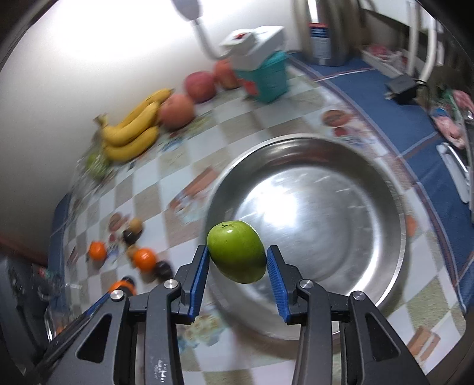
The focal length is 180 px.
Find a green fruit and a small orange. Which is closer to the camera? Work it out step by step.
Green fruit: at (234, 245), depth ≈ 10.7 cm
Small orange: at (97, 251), depth ≈ 26.6 cm
Comparison: 10.7 < 26.6
Closer to the camera: green fruit
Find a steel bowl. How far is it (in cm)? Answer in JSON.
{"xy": [311, 195], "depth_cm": 20.9}
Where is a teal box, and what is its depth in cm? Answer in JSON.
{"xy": [265, 83], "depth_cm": 25.5}
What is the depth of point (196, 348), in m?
0.177
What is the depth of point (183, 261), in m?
0.231
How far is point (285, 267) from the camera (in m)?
0.091
